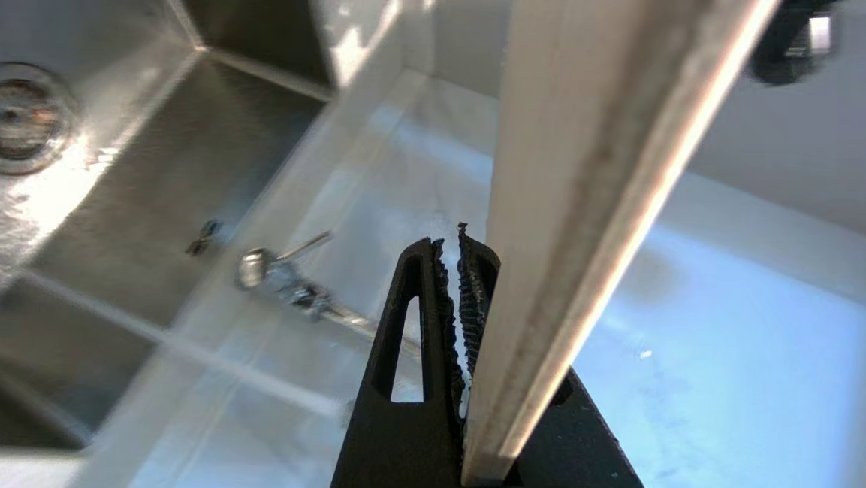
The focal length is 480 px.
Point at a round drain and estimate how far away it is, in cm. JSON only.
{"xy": [18, 106], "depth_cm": 48.9}
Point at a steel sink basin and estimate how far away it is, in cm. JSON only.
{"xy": [188, 128], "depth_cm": 62.5}
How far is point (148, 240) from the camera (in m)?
0.569
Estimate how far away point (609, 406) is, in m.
0.571
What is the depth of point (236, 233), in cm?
57.3
